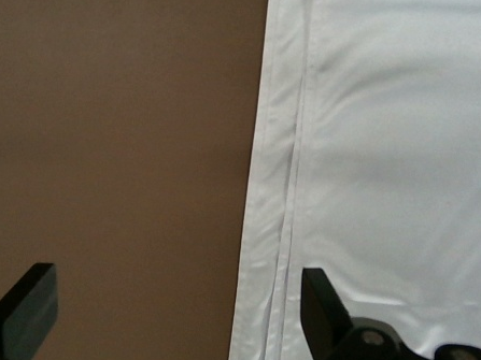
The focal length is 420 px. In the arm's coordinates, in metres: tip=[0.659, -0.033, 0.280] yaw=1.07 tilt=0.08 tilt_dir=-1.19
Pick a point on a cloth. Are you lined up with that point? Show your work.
Cloth: at (399, 162)
Spot straight below the gripper: (208, 149)
Error right in the picture ≈ 0.201 m
Error up in the picture ≈ -0.017 m
Picture right, in the arm's axes = (cos(yaw), sin(yaw)) = (cos(1.07), sin(1.07)) = (0.480, 0.877)
Picture up, in the arm's axes = (-sin(yaw), cos(yaw)) = (-0.877, 0.480)
Move = error right × picture right + error up × picture up = 0.201 × (0.480, 0.877) + (-0.017) × (-0.877, 0.480) = (0.111, 0.168) m
New position = tip + move = (0.659, -0.033) + (0.111, 0.168) = (0.770, 0.135) m
Length of the move = √(0.111² + 0.168²) = 0.201 m
Lined up (within 0.02 m)? 0.201 ≥ 0.02, so no
